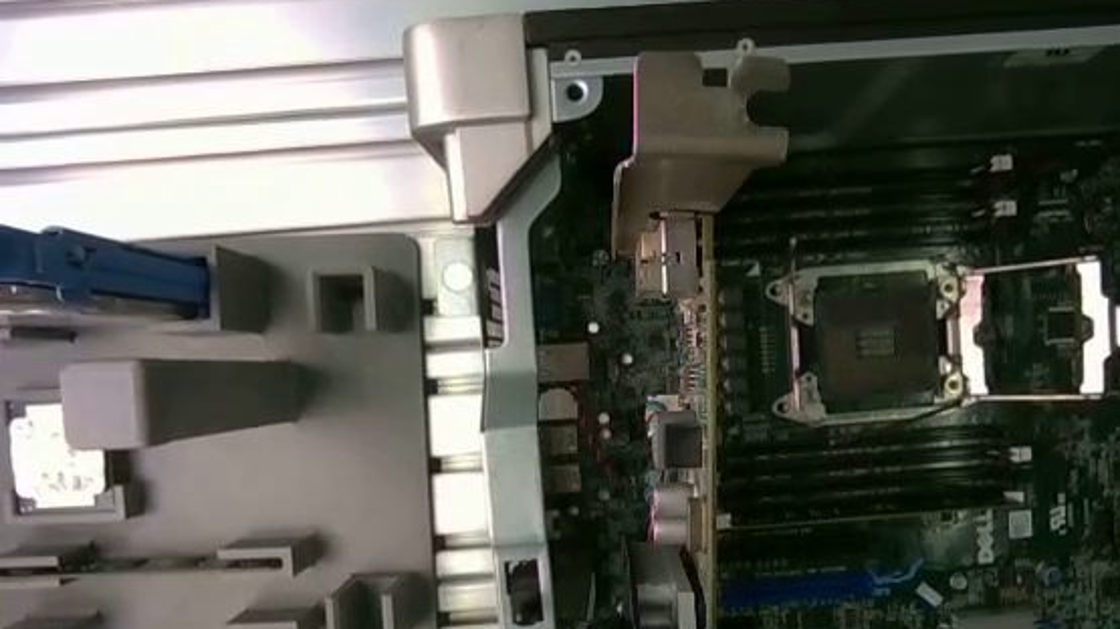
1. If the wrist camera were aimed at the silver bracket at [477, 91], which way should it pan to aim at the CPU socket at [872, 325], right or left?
Right
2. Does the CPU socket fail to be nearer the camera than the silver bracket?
Yes
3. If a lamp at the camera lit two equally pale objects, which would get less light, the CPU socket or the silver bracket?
The CPU socket
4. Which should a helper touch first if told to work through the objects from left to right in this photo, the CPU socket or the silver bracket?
The silver bracket
